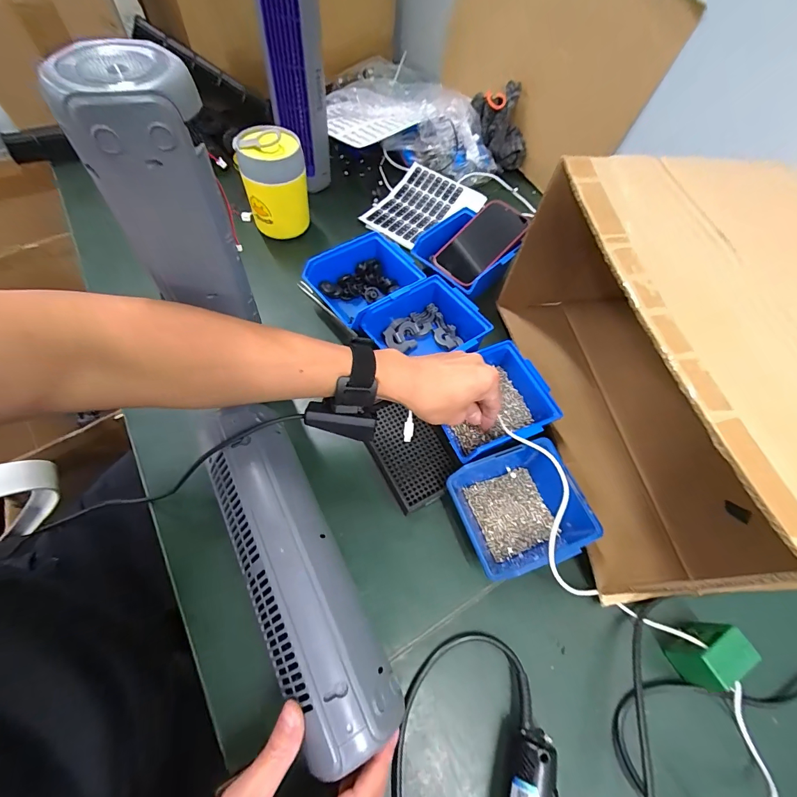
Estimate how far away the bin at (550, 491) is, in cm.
40.0
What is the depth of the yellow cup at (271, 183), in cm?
58.2
